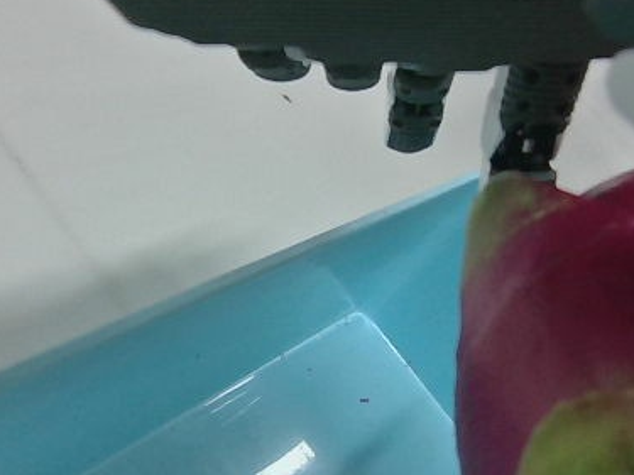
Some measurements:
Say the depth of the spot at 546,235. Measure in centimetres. ~12.9 centimeters.
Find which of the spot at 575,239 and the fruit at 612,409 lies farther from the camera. The spot at 575,239.
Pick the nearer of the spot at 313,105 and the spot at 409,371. The spot at 409,371.
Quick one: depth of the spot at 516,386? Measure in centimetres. ~12.6 centimeters.
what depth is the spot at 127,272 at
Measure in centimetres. ~33.7 centimeters.
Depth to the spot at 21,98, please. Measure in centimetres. ~36.5 centimeters.
